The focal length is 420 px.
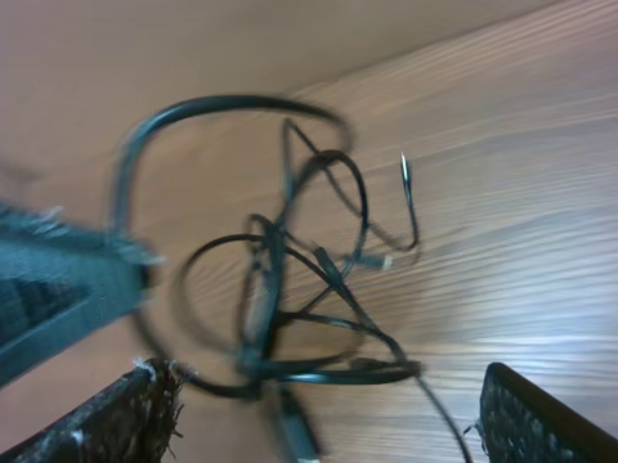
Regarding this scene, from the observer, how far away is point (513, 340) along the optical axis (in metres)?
0.39

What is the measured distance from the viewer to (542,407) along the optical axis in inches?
2.72

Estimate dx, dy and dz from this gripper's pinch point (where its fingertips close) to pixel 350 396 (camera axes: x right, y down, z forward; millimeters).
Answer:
(41, 146, 360)

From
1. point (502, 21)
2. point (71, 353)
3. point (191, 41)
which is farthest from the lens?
point (71, 353)

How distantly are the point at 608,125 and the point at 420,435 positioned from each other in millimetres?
365

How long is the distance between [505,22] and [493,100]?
0.11m

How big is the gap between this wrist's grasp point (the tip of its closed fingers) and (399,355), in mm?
371

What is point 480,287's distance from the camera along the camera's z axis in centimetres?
41.9

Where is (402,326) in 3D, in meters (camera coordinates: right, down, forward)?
(0.102, 0.103, 0.449)

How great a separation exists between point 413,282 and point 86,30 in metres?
0.51

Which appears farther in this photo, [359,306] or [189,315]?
[189,315]

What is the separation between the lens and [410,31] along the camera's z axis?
517 mm

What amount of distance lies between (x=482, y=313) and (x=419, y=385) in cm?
9.8

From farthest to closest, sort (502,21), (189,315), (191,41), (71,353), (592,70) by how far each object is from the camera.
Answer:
(71,353), (189,315), (191,41), (502,21), (592,70)

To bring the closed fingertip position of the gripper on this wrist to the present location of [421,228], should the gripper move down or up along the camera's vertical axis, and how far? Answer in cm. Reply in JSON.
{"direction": "up", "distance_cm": 3.8}

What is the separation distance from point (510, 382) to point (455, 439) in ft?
1.21

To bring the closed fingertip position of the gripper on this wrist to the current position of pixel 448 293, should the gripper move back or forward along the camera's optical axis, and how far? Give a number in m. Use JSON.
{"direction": "forward", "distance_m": 0.338}

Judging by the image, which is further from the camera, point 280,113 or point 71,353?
point 71,353

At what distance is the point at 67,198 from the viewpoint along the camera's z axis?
858mm

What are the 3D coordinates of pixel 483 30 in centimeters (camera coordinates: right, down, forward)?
(21.7, -25.1, 50.3)

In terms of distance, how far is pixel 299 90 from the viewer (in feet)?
2.06

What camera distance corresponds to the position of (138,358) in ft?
2.07

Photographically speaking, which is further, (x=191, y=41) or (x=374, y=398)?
(x=191, y=41)

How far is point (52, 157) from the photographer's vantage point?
86.1 cm

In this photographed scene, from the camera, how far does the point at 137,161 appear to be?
0.78 metres

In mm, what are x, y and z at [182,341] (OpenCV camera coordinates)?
(-176, 154, 598)

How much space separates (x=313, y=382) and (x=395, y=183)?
0.25 m
